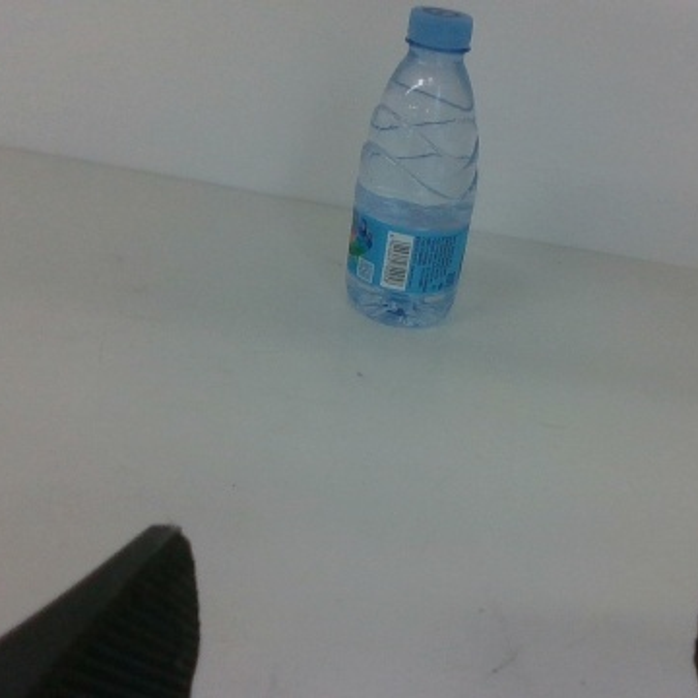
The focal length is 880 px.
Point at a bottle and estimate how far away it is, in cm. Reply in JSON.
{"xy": [419, 154], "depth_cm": 44.6}
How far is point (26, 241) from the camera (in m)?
0.512
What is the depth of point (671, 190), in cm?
62.5
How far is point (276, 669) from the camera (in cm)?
28.5
